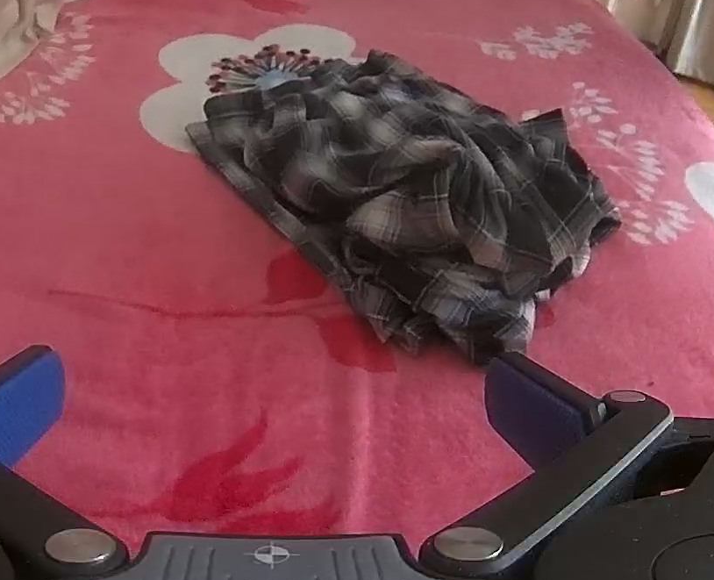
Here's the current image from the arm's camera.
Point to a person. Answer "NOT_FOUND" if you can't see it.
NOT_FOUND
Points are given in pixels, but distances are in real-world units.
How far is the spot at pixel (x=627, y=3) located from the spot at pixel (x=120, y=503)?
2.500 meters.
Point to a crumpled dark plaid shirt. Answer "NOT_FOUND" if you can't see it.
(x=404, y=204)
